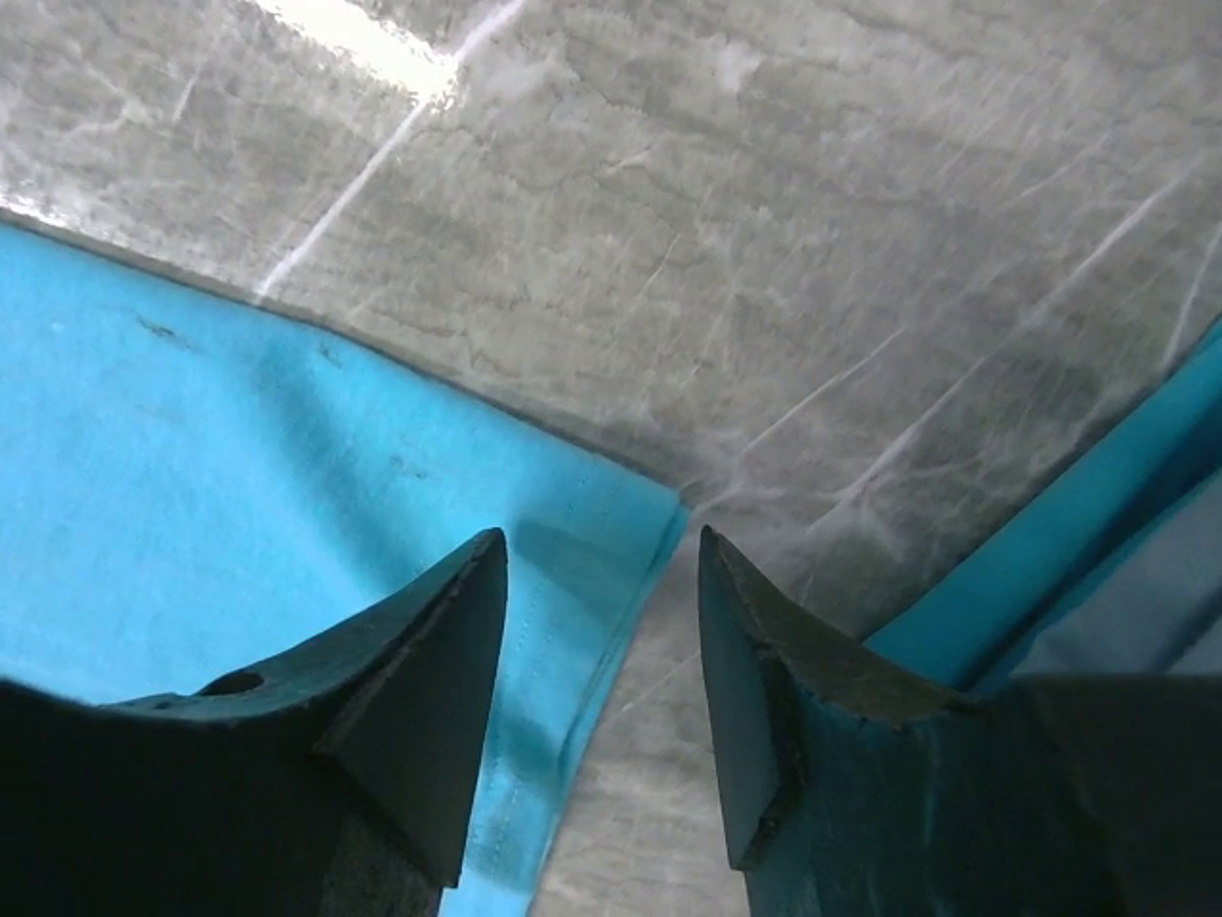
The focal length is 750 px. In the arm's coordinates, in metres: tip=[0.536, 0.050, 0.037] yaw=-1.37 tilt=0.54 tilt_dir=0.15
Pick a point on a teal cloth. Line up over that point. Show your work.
Teal cloth: at (226, 476)
Where the gripper would land: (600, 514)
Error right in the image ≈ -0.080 m
Error up in the image ≈ 0.009 m
Image right, in the arm's axes = (cos(yaw), sin(yaw)) = (cos(-1.37), sin(-1.37)) = (0.199, -0.980)
Image up, in the arm's axes = (-sin(yaw), cos(yaw)) = (0.980, 0.199)
Move = error right × image right + error up × image up = -0.080 × (0.199, -0.980) + 0.009 × (0.980, 0.199) = (-0.007, 0.080) m
New position = tip + move = (0.536, 0.050) + (-0.007, 0.080) = (0.529, 0.130) m
Distance to move = √((-0.007)² + 0.080²) = 0.080 m
Lined up before the move (within 0.02 m)? 0.080 ≥ 0.02, so no
